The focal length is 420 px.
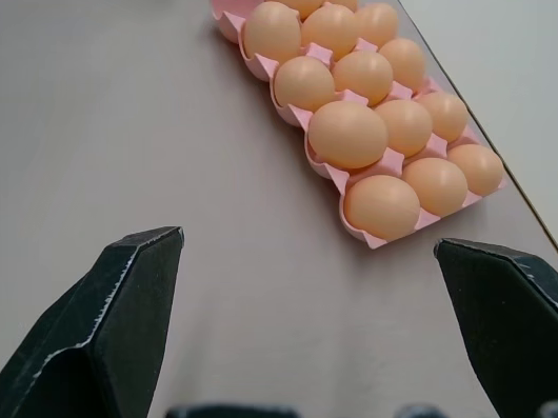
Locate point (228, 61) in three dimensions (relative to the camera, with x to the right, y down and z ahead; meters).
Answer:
(-0.037, -0.110, 0.313)

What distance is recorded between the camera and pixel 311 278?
0.23 metres

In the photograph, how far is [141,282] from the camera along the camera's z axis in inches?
2.87

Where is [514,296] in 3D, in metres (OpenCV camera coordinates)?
(0.041, 0.015, 0.071)

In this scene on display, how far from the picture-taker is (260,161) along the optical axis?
27.2 centimetres

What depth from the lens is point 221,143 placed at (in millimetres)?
269

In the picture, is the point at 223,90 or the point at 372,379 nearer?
the point at 372,379

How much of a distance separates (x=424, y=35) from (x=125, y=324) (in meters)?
0.43

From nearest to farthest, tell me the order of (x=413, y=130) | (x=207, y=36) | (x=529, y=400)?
(x=529, y=400)
(x=413, y=130)
(x=207, y=36)

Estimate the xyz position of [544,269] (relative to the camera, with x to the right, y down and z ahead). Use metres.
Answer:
(0.046, 0.010, 0.070)

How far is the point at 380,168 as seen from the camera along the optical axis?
25.6cm

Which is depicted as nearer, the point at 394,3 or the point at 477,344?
the point at 477,344

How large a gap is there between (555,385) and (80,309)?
7.3 cm

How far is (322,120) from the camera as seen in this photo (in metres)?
0.24

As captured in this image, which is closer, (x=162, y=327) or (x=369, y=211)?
(x=162, y=327)

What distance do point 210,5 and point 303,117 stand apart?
15.3 centimetres

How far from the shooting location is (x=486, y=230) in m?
0.30

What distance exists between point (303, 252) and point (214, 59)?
16.4 cm

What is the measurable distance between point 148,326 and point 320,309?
0.16 meters

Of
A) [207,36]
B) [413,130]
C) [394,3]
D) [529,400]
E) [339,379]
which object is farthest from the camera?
[394,3]

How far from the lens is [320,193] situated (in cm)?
27.3

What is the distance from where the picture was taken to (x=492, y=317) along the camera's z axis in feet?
0.26

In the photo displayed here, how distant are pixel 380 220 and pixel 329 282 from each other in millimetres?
46
